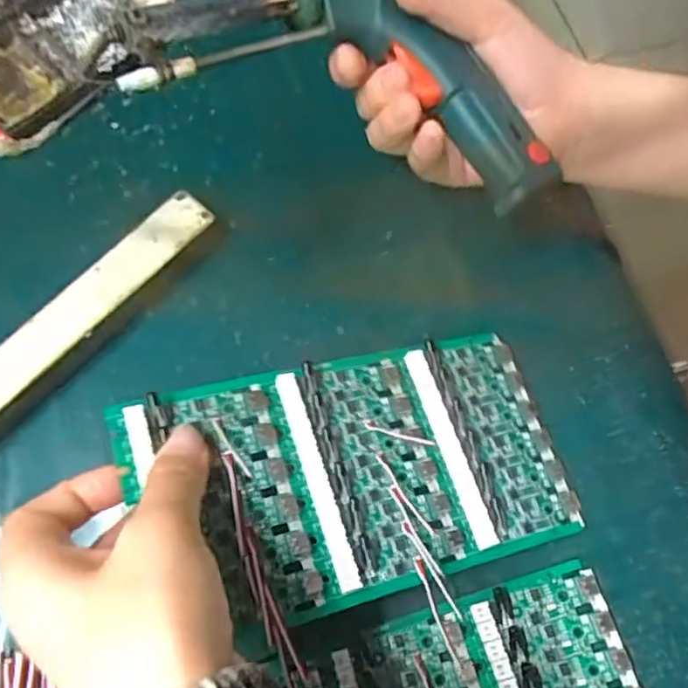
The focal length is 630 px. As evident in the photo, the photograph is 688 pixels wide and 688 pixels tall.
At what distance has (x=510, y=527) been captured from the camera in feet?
0.877

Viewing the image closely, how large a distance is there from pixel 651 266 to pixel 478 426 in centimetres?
46.9

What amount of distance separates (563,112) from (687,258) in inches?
16.06

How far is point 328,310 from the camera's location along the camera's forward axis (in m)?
0.339

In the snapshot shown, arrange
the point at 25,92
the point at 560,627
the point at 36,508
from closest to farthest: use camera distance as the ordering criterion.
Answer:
the point at 36,508
the point at 560,627
the point at 25,92

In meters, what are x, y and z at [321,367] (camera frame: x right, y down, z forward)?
(-0.010, 0.011, 0.289)

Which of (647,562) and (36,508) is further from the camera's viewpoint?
(647,562)

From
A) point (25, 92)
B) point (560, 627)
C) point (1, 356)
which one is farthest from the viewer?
point (25, 92)

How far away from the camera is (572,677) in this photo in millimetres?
245

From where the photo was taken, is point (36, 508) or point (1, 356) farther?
point (1, 356)

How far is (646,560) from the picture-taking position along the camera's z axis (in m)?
0.268

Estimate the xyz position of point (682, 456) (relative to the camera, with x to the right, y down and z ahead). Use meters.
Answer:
(0.160, 0.053, 0.286)

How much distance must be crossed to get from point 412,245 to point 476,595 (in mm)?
189

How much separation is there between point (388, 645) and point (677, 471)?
15.7 centimetres

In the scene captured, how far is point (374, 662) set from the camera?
0.254 meters

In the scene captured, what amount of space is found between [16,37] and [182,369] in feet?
0.784

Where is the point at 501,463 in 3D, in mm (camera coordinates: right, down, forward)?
(73, 55, 282)

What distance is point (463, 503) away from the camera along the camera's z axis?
26.8 centimetres

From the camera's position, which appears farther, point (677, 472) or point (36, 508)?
point (677, 472)

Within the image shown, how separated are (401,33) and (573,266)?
5.57 inches

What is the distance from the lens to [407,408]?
28.6cm

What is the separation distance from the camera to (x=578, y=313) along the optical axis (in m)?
0.327

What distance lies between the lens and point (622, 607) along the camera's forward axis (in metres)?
0.259
